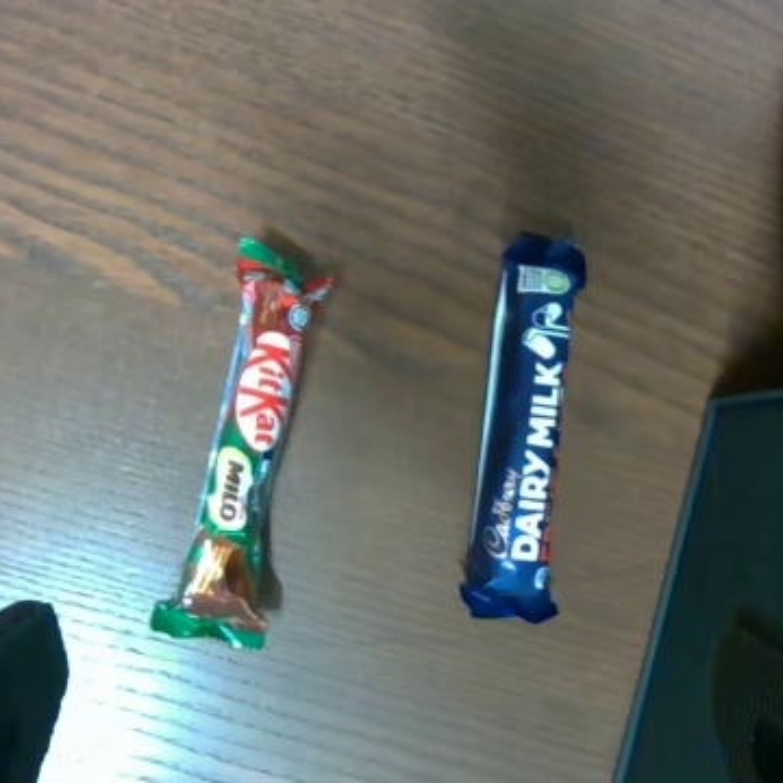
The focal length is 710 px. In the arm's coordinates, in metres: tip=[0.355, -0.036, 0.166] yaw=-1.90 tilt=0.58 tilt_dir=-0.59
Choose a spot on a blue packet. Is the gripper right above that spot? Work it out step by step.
Blue packet: at (503, 588)
Going straight down, the gripper lands at: (300, 527)
Gap right in the image: about 0.073 m
Gap up in the image: about -0.021 m
Image right, in the arm's axes = (cos(yaw), sin(yaw)) = (cos(-1.90), sin(-1.90)) = (-0.323, -0.946)
Image up, in the arm's axes = (-sin(yaw), cos(yaw)) = (0.946, -0.323)
Move = gap right * image right + gap up * image up = 0.073 * (-0.323, -0.946) + (-0.021) * (0.946, -0.323) = (-0.043, -0.062) m
New position = tip + move = (0.355, -0.036) + (-0.043, -0.062) = (0.312, -0.098) m
Length of the move = sqrt((-0.043)^2 + (-0.062)^2) = 0.075 m
Lined up (within 0.02 m)? 0.075 >= 0.02, so no
